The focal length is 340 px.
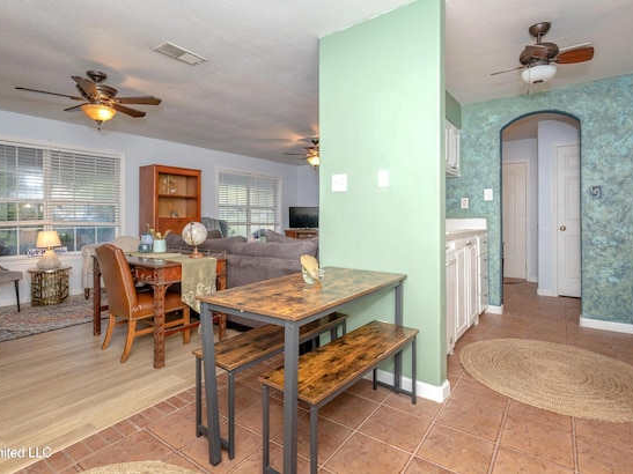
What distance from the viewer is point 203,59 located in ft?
9.78

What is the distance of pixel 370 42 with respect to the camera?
7.40ft

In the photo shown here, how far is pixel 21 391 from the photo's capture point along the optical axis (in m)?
2.28

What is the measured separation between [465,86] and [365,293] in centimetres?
286

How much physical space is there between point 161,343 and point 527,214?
5822mm

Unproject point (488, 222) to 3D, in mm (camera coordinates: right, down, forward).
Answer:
(2037, -171, 3986)

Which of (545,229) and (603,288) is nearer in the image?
(603,288)

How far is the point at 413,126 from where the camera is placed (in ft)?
6.89

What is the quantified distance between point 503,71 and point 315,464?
135 inches

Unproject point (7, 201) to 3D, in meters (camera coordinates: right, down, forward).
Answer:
(-4.09, -0.47, 4.66)

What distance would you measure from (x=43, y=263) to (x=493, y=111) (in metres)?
5.93

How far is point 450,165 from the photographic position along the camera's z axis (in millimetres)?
3704

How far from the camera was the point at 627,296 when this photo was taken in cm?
325

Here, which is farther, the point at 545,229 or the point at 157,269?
the point at 545,229

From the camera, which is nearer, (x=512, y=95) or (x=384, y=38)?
(x=384, y=38)

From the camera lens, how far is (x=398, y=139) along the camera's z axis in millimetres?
2162

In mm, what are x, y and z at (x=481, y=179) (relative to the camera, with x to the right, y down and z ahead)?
(1957, -677, 3992)

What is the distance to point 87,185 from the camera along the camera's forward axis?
211 inches

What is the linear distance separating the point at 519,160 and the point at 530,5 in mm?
4222

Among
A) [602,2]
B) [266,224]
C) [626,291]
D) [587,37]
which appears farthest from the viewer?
[266,224]

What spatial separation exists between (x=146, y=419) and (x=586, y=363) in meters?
3.01

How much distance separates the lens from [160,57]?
294 cm

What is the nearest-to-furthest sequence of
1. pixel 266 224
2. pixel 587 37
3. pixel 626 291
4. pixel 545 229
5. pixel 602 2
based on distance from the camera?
pixel 602 2
pixel 587 37
pixel 626 291
pixel 545 229
pixel 266 224
